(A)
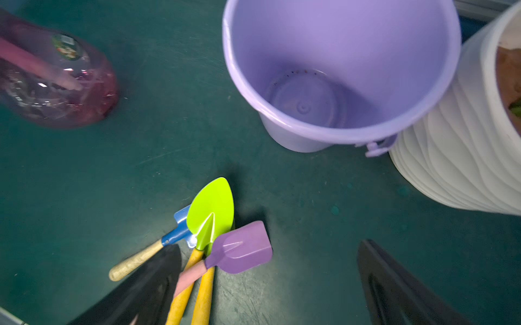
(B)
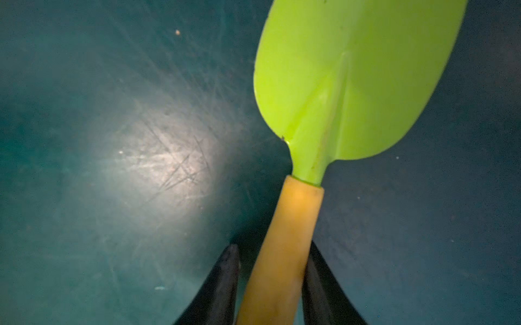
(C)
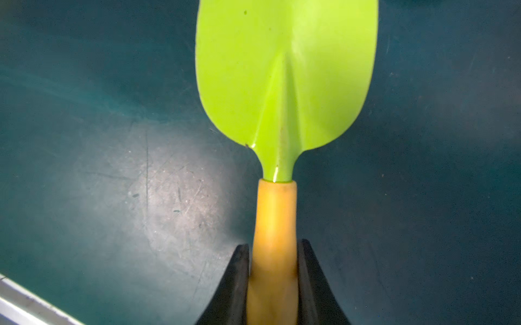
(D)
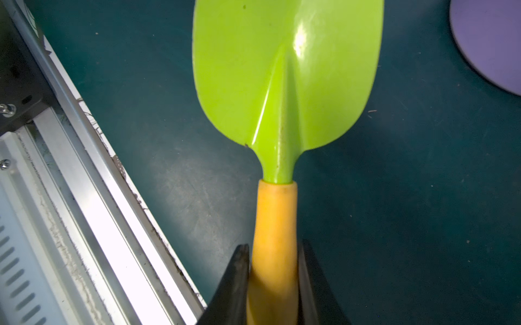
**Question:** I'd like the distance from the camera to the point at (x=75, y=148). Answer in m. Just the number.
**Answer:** 0.179

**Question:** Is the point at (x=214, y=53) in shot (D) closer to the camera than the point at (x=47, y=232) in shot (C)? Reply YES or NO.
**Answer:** YES

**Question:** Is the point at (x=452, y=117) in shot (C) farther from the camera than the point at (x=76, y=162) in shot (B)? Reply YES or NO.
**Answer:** YES

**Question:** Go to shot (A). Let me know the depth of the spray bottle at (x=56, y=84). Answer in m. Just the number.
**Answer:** 0.257

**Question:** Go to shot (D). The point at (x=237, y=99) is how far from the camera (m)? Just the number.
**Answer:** 0.083

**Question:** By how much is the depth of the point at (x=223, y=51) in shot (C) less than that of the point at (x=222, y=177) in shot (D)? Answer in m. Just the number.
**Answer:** 0.095

